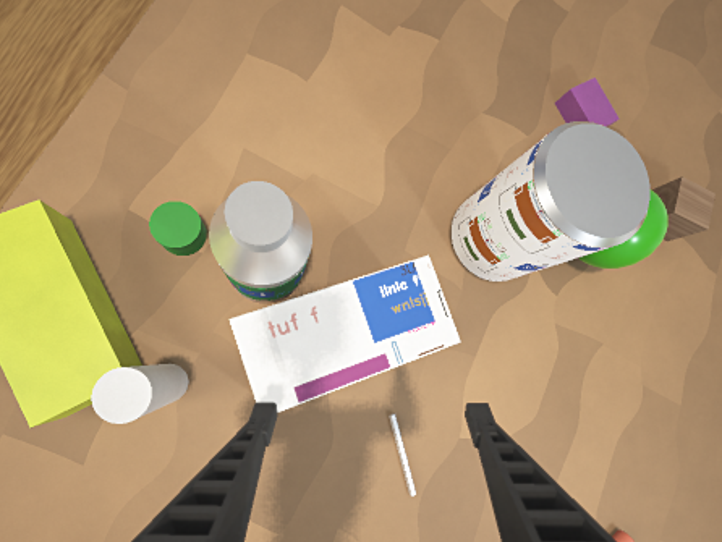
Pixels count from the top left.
distance, fingertips to the cylinder at pixel (138, 390) = 4.4 inches
the box at pixel (344, 334) forward offset from fingertips along the gripper's axis = 2.6 inches
the cylinder at pixel (178, 228) vertical misalignment, end effector frame = up 1.3 inches
distance camera to the can at pixel (554, 204) = 8.0 inches
jaw tips to the block at pixel (41, 308) forward along the tool axis = 2.8 inches
